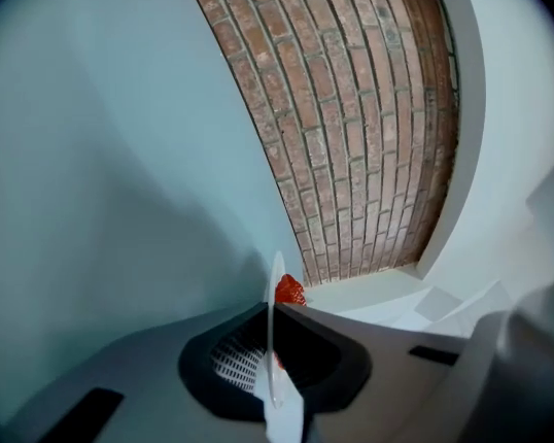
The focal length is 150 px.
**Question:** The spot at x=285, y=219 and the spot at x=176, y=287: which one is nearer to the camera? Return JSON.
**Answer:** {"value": "spot at x=176, y=287"}

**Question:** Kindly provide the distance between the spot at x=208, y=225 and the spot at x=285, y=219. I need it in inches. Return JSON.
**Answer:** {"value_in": 15.3}

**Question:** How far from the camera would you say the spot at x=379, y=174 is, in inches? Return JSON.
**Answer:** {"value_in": 18.2}

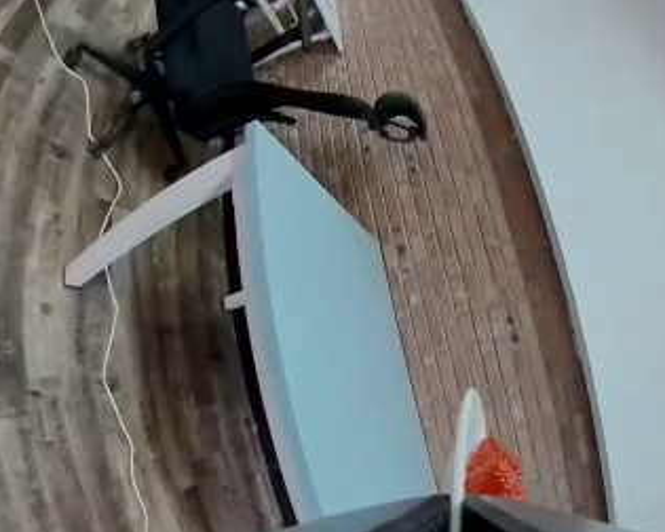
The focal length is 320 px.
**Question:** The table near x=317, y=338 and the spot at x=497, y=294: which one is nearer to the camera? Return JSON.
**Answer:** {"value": "table near x=317, y=338"}

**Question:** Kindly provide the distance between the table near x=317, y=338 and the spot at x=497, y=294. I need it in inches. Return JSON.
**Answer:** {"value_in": 31.0}

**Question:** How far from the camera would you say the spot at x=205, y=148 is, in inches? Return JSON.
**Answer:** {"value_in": 66.8}

